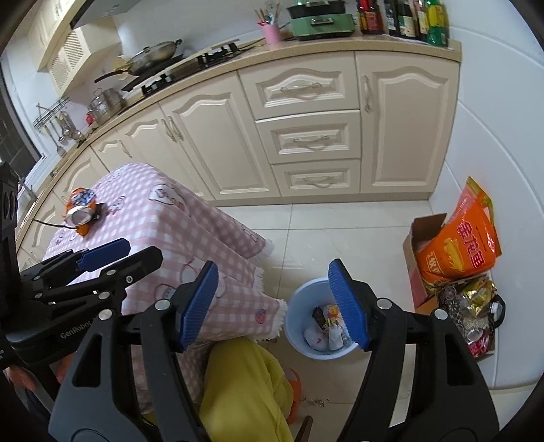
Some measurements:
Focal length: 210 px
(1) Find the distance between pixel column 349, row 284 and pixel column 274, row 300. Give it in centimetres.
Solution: They're about 31.3 cm apart.
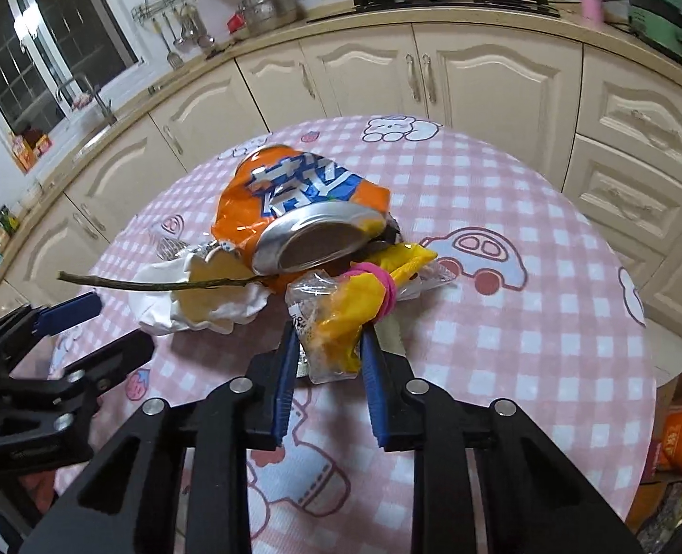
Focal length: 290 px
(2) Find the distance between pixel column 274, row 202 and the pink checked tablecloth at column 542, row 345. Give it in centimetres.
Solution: They're about 16.0 cm apart.
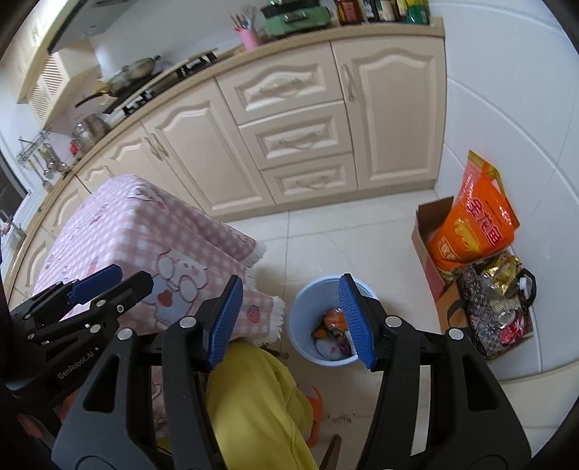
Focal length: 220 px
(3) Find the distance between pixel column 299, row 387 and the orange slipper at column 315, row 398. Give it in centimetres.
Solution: They're about 7.0 cm apart.
